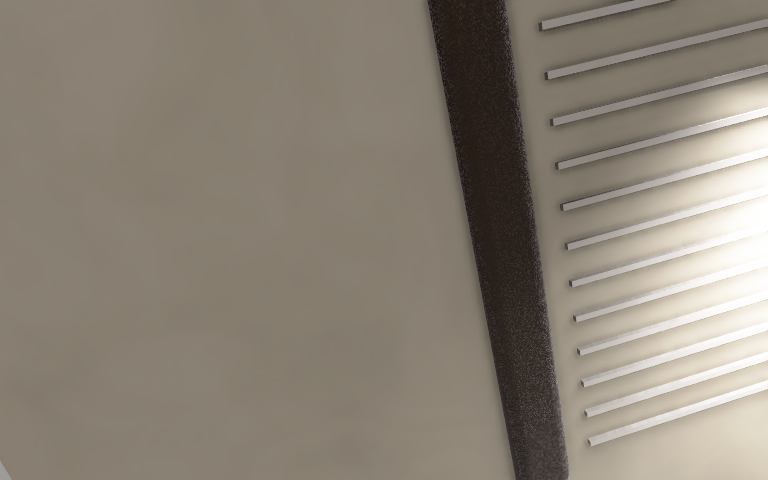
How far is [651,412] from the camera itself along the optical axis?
3.513 feet

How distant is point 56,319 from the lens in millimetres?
790

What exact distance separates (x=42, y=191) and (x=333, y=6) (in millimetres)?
685

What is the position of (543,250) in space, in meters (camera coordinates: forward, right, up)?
(0.908, 0.394, -0.026)

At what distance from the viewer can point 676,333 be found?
3.345ft

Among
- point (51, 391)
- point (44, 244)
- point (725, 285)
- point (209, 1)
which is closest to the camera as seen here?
point (209, 1)

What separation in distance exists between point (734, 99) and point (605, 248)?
46.1 cm

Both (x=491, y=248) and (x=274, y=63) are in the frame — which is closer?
(x=274, y=63)

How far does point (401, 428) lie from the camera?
968 mm

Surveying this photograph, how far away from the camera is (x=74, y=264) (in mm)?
770

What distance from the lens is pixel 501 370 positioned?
94.4cm

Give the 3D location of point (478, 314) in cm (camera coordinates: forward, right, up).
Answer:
(92.4, 23.7, -18.7)

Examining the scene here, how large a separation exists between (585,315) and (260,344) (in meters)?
0.817

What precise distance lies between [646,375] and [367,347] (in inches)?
31.55

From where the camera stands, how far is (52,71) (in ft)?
2.262

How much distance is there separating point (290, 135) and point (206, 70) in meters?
0.197

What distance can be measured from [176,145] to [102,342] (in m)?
0.469

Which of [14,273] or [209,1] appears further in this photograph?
[14,273]

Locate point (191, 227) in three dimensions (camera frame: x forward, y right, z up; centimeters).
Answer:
(78.5, -41.1, 2.7)

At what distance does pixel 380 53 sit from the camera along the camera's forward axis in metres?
0.759

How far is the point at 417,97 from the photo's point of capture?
0.788 meters

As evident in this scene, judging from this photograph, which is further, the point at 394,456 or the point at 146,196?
the point at 394,456

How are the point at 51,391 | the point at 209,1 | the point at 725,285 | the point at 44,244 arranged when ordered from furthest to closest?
the point at 725,285 > the point at 51,391 > the point at 44,244 > the point at 209,1
